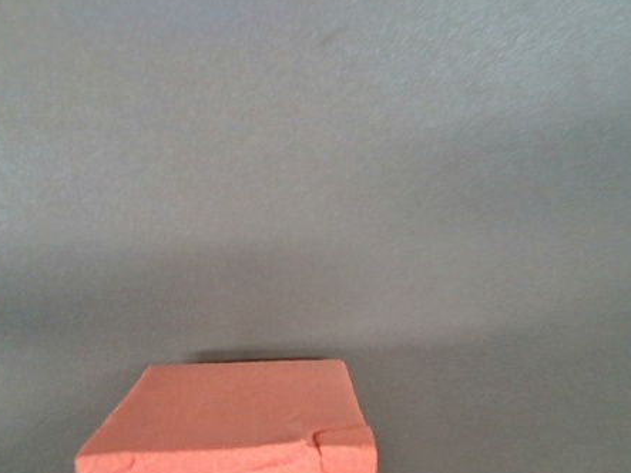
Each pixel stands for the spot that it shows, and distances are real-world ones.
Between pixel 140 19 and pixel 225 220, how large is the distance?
6.4 centimetres

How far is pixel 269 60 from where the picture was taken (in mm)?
167

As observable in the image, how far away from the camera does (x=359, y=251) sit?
17.4 centimetres

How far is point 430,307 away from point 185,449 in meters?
0.099

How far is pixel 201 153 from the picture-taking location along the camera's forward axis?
0.554 ft

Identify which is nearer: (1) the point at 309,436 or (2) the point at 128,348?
(1) the point at 309,436

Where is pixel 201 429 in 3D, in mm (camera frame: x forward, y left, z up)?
(111, 24, -40)

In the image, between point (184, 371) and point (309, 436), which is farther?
point (184, 371)

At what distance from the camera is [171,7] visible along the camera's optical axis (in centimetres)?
16.4

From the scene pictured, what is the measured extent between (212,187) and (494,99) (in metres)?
0.089

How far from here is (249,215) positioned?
17.2cm

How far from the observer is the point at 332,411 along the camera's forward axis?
122 millimetres

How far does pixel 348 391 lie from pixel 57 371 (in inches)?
3.96

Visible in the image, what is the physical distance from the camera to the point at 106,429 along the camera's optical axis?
111mm

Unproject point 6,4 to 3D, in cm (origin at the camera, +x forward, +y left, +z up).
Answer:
(16.2, 9.2, 6.9)

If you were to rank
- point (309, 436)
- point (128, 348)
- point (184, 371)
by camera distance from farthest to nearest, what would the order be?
point (128, 348) → point (184, 371) → point (309, 436)

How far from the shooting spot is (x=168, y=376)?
0.148 meters

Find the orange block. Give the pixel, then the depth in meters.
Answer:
[228, 452], 0.101 meters
